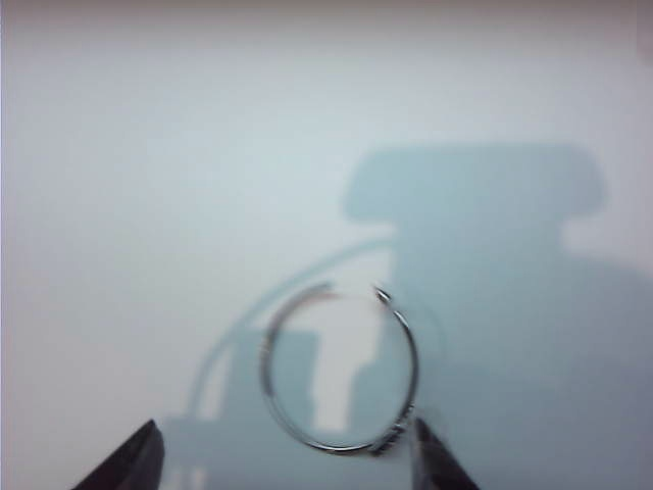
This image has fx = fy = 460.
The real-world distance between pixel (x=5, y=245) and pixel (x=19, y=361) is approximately 52 mm.
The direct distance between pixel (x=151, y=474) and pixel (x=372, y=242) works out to 106 mm.
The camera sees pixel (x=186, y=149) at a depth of 197 mm.
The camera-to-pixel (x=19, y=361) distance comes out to 190 mm.
